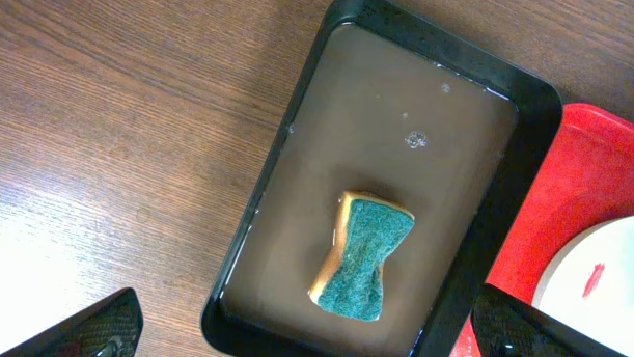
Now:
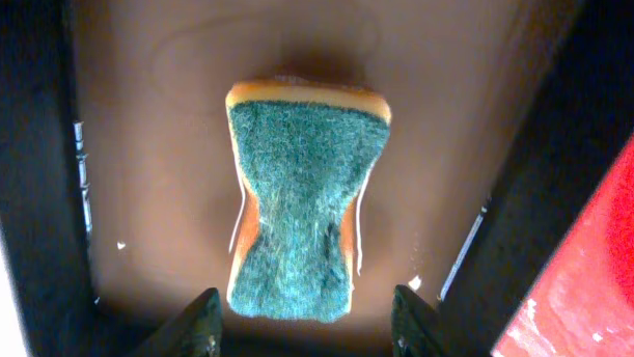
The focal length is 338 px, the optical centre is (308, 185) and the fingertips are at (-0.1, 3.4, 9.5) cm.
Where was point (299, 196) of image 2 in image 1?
[374, 244]
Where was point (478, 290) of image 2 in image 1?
[438, 328]
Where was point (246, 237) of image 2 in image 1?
[333, 265]
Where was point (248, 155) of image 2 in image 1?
[354, 222]
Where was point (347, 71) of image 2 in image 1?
[393, 195]
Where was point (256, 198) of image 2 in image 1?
[346, 244]
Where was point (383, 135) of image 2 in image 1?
[411, 224]
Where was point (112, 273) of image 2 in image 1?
[240, 282]
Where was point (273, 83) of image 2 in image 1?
[364, 194]
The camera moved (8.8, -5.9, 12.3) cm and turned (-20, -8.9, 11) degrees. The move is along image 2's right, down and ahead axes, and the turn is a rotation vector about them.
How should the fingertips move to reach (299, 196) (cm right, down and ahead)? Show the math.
In image 1: (374, 244)
Lens distortion: small
Corrected for the turn = (374, 244) rotated by (20, 8.9, -11) degrees = (431, 105)
Parallax in x = 431 - 299 = 132 px
Pixels from centre = 431 - 308 = 123 px
Depth = (focal length * move right - pixels from centre * move ahead) / parallax = (338 * 8.8 - 123 * 12.3) / 132 = (2974.4 - 1512.9) / 132 = 1461.5 / 132 = 11.1 cm
Right of the camera = (x - centre x) * depth / focal length = (299 - 308) * 11.1 / 338 = -0.3 cm
Down from the camera = (y - centre y) * depth / focal length = (196 - 185) * 11.1 / 338 = 0.4 cm
From the fingertips = (right, down, depth) - fingertips = (-0.3, 0.4, 11.1) - (-0.1, 3.4, 9.5) = (-0.2, -3.0, 1.6) cm
Would closing now pinch that exact spot? no
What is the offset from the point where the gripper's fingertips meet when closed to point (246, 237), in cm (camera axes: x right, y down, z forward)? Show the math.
In image 1: (333, 265)
Lens distortion: small
Corrected for the turn = (333, 265) rotated by (20, 8.9, -11) degrees = (390, 135)
Parallax in x = 390 - 246 = 144 px
Pixels from centre = 390 - 308 = 82 px
Depth = (focal length * move right - pixels from centre * move ahead) / parallax = (338 * 8.8 - 82 * 12.3) / 144 = (2974.4 - 1008.6) / 144 = 1965.8 / 144 = 13.7 cm
Right of the camera = (x - centre x) * depth / focal length = (246 - 308) * 13.7 / 338 = -2.5 cm
Down from the camera = (y - centre y) * depth / focal length = (237 - 185) * 13.7 / 338 = 2.1 cm
From the fingertips = (right, down, depth) - fingertips = (-2.5, 2.1, 13.7) - (-0.1, 3.4, 9.5) = (-2.4, -1.3, 4.2) cm
Would closing now pinch that exact spot? no
